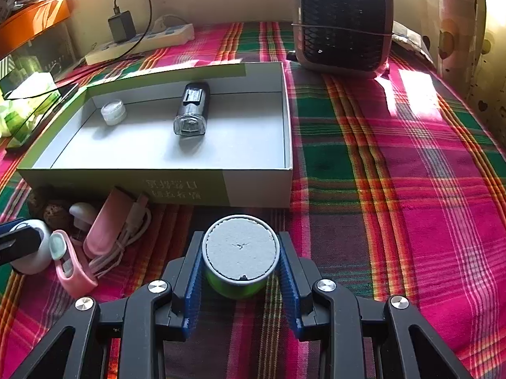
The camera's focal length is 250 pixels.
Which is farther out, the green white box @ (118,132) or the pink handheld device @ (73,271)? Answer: green white box
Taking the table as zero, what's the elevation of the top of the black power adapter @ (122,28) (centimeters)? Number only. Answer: 9.0
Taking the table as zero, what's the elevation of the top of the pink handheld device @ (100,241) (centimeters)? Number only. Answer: 2.3
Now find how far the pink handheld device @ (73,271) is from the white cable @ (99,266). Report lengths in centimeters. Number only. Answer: 1.8
